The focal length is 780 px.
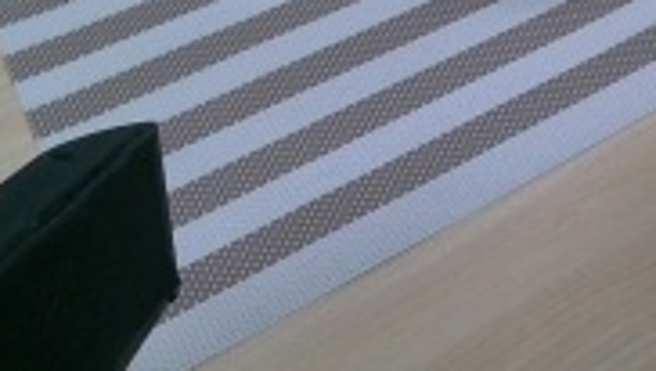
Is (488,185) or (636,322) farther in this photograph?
(488,185)

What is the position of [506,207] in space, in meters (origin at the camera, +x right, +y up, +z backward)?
(0.051, -0.006, -0.219)

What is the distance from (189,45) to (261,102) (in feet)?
0.105

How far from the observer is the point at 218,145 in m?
0.236

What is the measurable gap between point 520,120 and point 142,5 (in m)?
0.127

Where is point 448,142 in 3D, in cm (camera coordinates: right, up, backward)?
(3.6, 1.3, -22.9)

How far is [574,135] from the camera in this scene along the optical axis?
0.226 metres

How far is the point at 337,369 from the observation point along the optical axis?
0.205m

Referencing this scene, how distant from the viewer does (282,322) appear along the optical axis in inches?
8.34

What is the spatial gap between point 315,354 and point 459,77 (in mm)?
93

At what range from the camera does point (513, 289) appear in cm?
20.8

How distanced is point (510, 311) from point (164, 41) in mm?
135

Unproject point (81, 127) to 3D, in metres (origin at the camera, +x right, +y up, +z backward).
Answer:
(-0.070, 0.018, -0.242)

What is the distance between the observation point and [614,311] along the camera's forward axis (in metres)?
0.203

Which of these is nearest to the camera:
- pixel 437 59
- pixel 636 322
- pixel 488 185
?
pixel 636 322

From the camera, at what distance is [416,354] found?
205 millimetres

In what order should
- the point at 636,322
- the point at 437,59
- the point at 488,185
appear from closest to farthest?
the point at 636,322 < the point at 488,185 < the point at 437,59

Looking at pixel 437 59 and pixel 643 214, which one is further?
pixel 437 59

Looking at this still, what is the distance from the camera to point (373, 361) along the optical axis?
20.5 cm

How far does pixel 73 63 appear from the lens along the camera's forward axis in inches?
9.95

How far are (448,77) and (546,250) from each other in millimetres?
63
